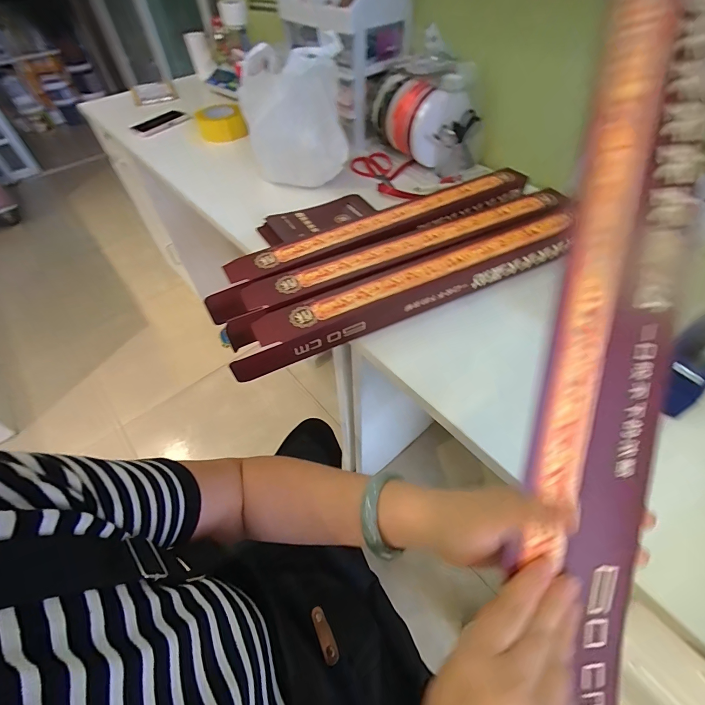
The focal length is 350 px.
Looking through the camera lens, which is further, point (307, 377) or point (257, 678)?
point (307, 377)

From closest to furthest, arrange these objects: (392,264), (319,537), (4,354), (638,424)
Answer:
1. (638,424)
2. (319,537)
3. (392,264)
4. (4,354)

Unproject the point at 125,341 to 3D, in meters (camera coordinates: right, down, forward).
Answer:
(-1.072, -0.050, 1.653)

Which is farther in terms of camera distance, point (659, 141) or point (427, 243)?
point (427, 243)

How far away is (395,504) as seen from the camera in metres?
0.289

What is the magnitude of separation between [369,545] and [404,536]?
0.099 feet

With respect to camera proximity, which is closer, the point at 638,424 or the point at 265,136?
the point at 638,424

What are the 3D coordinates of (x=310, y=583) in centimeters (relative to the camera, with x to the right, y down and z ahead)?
(-6.2, 34.0, 51.6)

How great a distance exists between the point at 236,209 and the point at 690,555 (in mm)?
1149

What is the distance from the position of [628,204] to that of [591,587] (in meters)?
0.279

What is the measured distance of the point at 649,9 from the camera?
9.76 inches

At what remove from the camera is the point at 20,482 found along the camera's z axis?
0.189 meters

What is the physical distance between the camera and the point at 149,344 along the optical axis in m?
1.677

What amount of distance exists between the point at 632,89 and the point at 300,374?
4.117 ft

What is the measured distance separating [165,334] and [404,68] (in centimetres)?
149.7

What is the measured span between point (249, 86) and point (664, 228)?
2.716 ft

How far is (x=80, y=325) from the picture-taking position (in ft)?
5.413

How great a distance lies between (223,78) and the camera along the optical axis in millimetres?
1301

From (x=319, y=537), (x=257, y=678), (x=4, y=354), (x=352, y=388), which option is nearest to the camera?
(x=257, y=678)

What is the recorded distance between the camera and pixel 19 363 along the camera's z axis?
5.174 feet

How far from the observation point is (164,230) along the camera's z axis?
1297mm

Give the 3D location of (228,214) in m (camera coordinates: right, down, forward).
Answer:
(-0.377, -0.418, 1.061)

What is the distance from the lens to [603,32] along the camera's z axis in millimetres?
250
